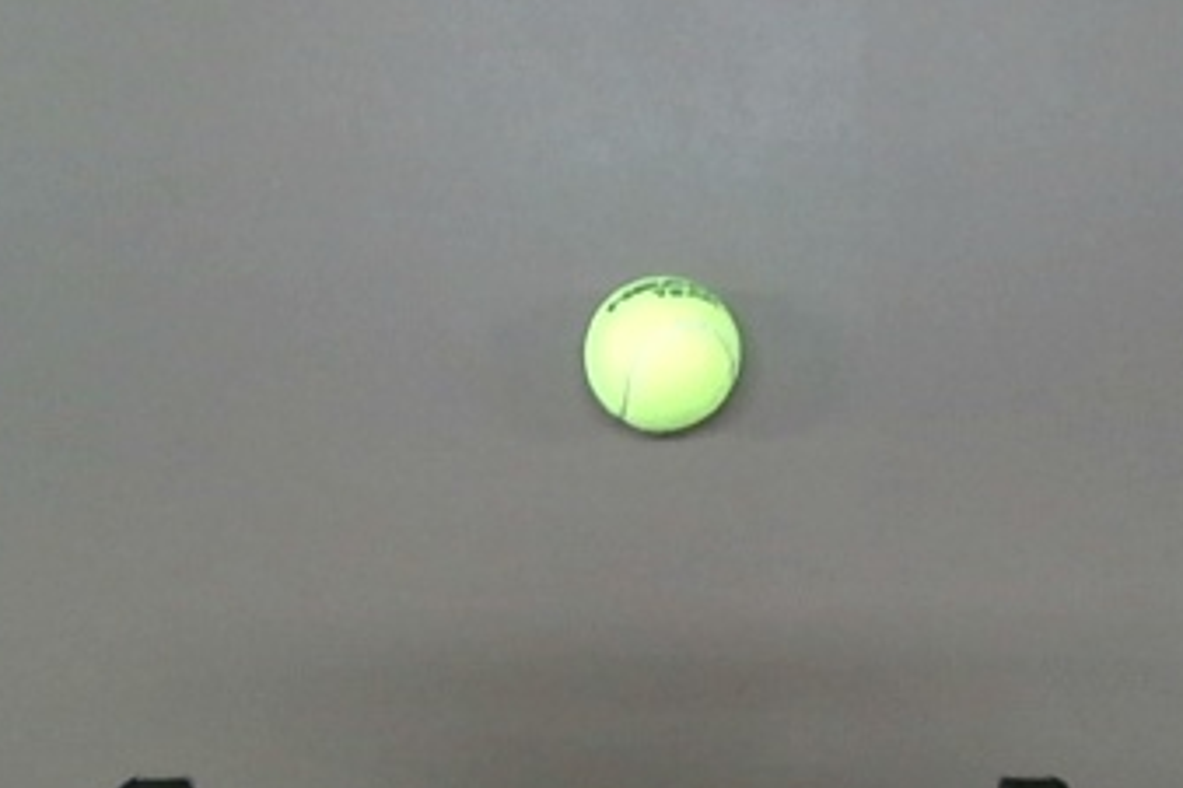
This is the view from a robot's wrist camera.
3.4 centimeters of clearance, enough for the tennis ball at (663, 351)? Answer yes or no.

no

